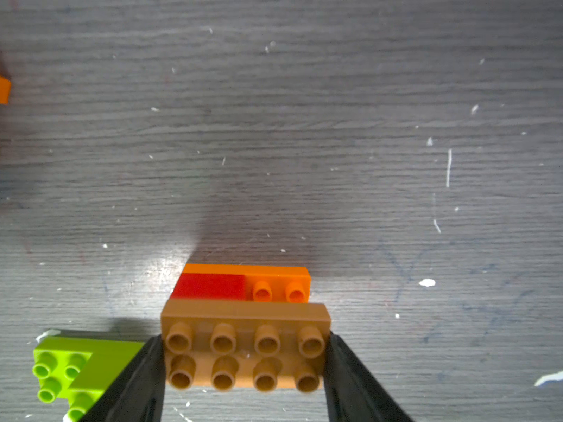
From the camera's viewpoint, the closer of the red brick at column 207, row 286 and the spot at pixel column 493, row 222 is the red brick at column 207, row 286.
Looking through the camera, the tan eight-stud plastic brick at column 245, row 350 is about 85 mm away.
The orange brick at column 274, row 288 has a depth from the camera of 109 mm.
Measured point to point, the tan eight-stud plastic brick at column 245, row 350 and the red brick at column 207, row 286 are 28 mm apart.
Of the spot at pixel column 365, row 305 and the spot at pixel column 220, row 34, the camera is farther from the spot at pixel column 365, row 305.
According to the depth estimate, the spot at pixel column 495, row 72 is 108 mm from the camera.
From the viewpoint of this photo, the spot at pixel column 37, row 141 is 91 mm away.
